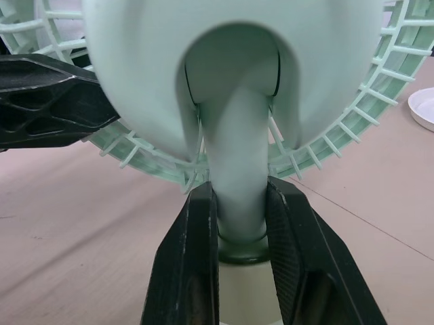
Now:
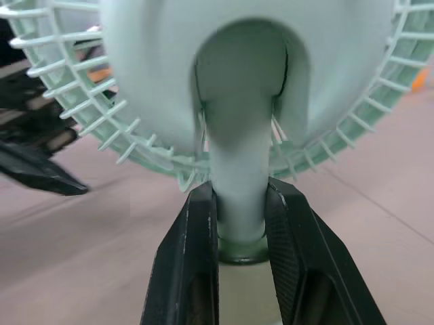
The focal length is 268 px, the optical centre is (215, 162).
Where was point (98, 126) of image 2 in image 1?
moved
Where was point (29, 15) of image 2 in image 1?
moved
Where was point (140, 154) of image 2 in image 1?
moved
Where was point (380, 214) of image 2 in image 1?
hidden
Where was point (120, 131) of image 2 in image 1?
moved
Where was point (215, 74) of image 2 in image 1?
moved
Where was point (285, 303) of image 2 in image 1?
on the gripper
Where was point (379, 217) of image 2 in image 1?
hidden
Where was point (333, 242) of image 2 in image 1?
on the gripper
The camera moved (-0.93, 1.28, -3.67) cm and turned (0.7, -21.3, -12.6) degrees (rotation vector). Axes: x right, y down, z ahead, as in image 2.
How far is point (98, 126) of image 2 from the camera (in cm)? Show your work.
Match in image 1: it moved, so can't triangulate
Depth ≈ 9.2 cm
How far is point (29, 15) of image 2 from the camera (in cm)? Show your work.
Match in image 1: it moved, so can't triangulate
Depth ≈ 7.5 cm
